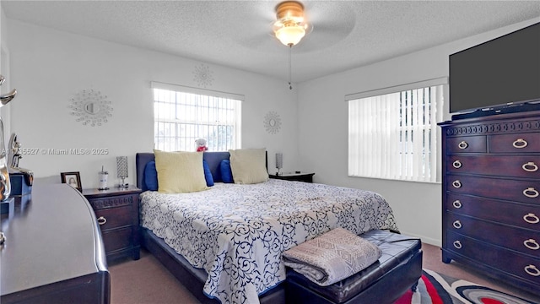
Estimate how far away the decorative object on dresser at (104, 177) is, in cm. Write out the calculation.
Edge pixels: (103, 165), (103, 190)
True span ≈ 26.7 cm
Span in pixels = 190 − 165 = 25 px
Focal length ≈ 260 px
Depth = focal length × true span ÷ span in pixels = 260 × 26.7 ÷ 25 = 277.7 cm
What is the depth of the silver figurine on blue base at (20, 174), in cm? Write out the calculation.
Edge pixels: (14, 132), (20, 196)
True span ≈ 29.0 cm
Span in pixels = √((20 − 14)² + (196 − 132)²) = 64 px
Depth = focal length × true span ÷ span in pixels = 260 × 29.0 ÷ 64 = 117.8 cm
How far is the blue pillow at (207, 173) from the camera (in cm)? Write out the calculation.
Edge pixels: (205, 160), (210, 186)
True span ≈ 35.2 cm
Span in pixels = √((210 − 205)² + (186 − 160)²) = 26 px
Depth = focal length × true span ÷ span in pixels = 260 × 35.2 ÷ 26 = 352.0 cm
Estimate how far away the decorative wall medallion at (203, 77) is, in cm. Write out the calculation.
Edge pixels: (203, 64), (203, 87)
True span ≈ 34.7 cm
Span in pixels = 87 − 64 = 23 px
Depth = focal length × true span ÷ span in pixels = 260 × 34.7 ÷ 23 = 392.3 cm
